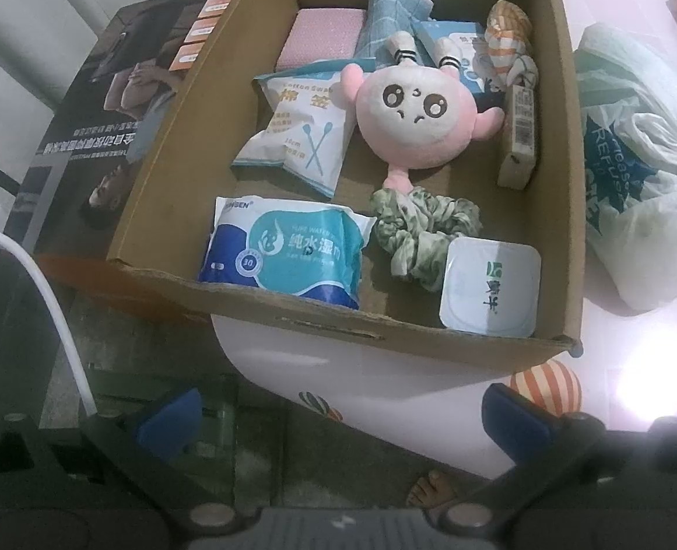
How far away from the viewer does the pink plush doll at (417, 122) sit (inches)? The depth of the pink plush doll at (417, 122) is 11.8 in.
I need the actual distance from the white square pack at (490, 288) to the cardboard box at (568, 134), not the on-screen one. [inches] distance from the white square pack at (490, 288) to the cardboard box at (568, 134) is roughly 4.3 in
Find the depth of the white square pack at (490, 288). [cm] The estimated depth of the white square pack at (490, 288) from the camera is 25.8 cm.
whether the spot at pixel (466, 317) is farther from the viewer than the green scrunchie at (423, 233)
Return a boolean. False
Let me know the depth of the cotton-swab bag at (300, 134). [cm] The distance from the camera to the cotton-swab bag at (300, 134) is 34.3 cm.
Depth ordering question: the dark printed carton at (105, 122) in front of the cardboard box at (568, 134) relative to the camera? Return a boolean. False
